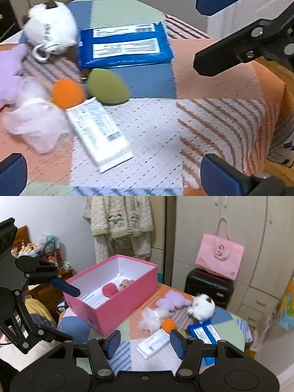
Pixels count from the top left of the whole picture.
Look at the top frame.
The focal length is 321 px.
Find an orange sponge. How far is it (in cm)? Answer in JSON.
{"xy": [67, 93], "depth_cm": 38.0}
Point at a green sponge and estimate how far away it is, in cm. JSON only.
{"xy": [107, 87], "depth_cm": 39.1}
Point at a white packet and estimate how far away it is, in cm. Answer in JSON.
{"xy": [98, 134], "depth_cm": 34.9}
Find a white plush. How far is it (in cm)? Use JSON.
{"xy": [50, 29], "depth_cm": 44.0}
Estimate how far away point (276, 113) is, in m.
0.38
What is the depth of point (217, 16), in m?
1.04
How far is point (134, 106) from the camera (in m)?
0.40
